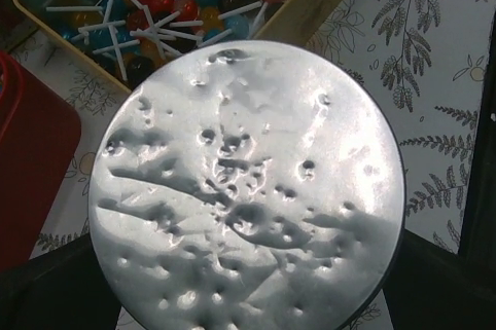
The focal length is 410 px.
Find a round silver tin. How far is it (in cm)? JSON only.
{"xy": [248, 186], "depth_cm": 10.0}
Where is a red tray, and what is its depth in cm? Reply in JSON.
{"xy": [1, 196], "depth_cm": 18.1}
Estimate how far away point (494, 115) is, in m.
0.21
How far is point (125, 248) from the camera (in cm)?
10.2
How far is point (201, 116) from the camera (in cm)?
10.5
